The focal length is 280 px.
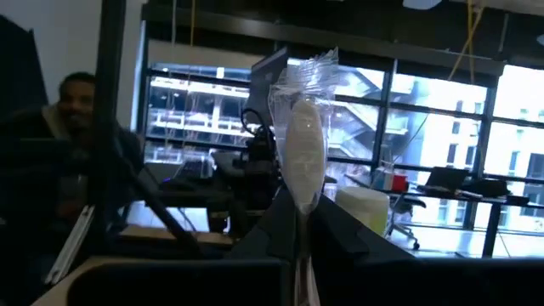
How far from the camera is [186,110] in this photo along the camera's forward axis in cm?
341.2

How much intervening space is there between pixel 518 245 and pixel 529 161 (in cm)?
120.6

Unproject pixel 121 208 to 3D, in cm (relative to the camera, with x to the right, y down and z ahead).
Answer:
(-37.7, 13.6, 66.4)

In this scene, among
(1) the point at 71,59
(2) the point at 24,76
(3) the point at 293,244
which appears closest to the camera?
(3) the point at 293,244

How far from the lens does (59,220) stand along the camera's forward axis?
607 millimetres

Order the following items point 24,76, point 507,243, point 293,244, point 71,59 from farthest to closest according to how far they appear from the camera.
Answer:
point 507,243 → point 71,59 → point 24,76 → point 293,244

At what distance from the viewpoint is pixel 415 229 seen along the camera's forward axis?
3415 mm

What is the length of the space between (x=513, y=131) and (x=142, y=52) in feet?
15.829

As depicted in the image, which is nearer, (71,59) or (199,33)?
(71,59)

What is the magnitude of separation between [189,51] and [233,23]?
2.060 ft

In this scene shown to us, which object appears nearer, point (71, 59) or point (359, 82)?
point (71, 59)

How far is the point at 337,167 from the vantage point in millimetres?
3500

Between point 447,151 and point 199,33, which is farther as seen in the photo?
point 447,151

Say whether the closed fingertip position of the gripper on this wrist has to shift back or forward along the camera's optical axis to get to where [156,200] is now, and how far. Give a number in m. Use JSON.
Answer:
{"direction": "forward", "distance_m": 0.500}

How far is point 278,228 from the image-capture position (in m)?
0.072

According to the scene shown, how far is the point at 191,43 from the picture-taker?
3.299 metres

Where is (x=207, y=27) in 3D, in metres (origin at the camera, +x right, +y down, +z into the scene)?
(-0.818, -1.469, 3.224)

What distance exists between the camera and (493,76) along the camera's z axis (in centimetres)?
352.4

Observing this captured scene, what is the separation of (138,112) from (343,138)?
8.400ft

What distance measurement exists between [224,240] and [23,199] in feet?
1.520

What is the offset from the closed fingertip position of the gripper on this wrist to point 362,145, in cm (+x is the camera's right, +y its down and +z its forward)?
(108.2, -10.6, 343.0)

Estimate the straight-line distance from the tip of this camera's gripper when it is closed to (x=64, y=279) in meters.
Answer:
0.598

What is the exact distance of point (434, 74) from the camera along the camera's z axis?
3.484 m

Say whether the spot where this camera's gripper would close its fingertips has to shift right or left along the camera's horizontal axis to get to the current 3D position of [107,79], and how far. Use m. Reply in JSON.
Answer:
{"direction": "left", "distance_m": 0.360}

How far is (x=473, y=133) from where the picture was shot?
358.0 centimetres

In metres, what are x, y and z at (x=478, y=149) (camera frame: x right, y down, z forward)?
(2.660, -0.045, 3.606)

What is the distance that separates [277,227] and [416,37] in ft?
13.138
